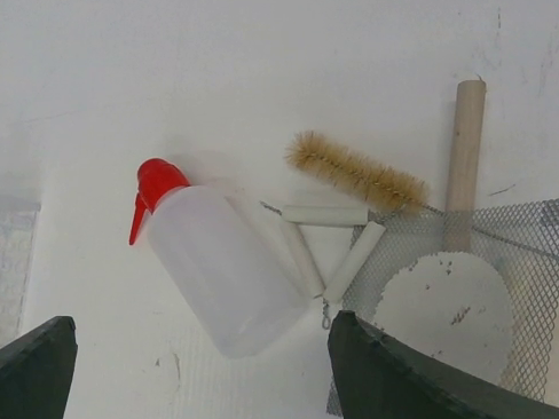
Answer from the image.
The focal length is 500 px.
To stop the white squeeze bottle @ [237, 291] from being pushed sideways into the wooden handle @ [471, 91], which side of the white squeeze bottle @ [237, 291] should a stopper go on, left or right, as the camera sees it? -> right
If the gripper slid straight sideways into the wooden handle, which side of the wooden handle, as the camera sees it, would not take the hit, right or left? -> right
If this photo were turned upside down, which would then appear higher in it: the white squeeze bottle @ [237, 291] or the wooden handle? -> the white squeeze bottle
